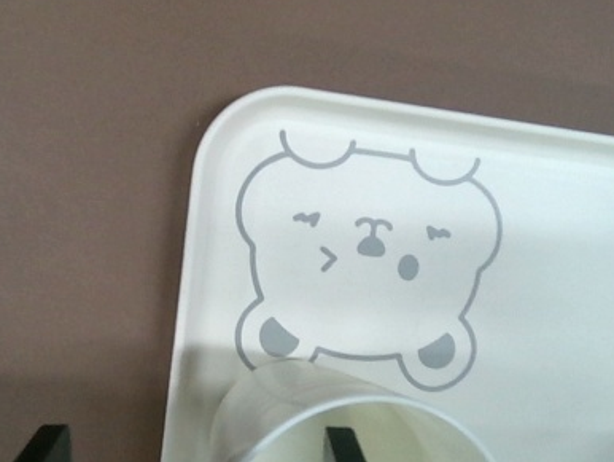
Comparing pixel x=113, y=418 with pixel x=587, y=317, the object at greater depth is pixel x=587, y=317.
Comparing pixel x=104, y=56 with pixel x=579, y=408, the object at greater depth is pixel x=579, y=408.
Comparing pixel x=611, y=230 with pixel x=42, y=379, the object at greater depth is pixel x=611, y=230.
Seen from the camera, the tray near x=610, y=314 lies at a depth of 26 centimetres.
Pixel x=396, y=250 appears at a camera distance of 23 centimetres.
